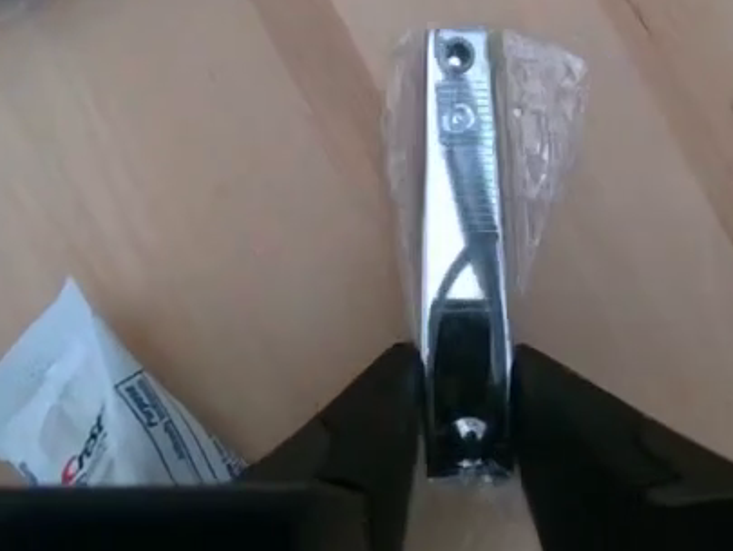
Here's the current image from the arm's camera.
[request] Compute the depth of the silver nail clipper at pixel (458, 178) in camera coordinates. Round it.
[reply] 0.10 m.
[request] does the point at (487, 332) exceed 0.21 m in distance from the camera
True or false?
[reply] False.
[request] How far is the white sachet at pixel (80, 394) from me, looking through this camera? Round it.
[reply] 0.10 m.
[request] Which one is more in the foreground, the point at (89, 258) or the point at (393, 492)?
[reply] The point at (393, 492).
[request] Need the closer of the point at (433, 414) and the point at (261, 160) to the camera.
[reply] The point at (433, 414).
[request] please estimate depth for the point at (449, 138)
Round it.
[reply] 0.10 m.
